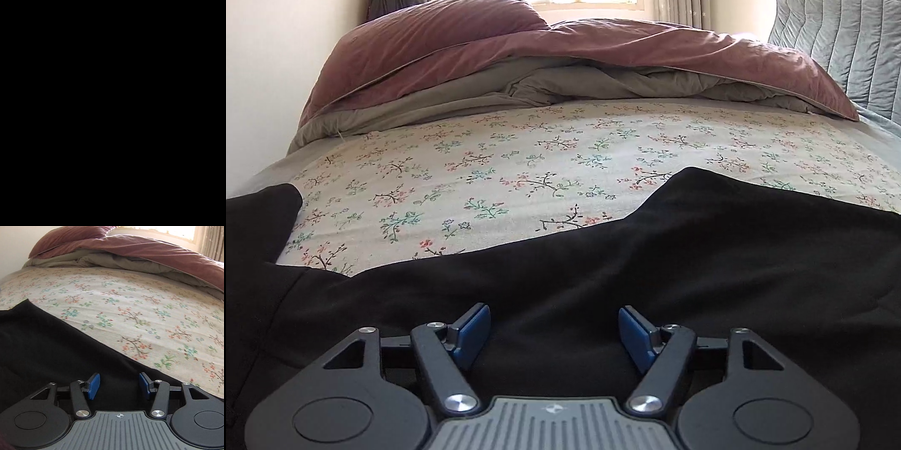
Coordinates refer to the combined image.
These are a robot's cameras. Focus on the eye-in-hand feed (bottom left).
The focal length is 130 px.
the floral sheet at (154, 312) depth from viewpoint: 29.1cm
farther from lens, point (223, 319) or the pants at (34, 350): point (223, 319)
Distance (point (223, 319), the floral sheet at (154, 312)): 26.9cm
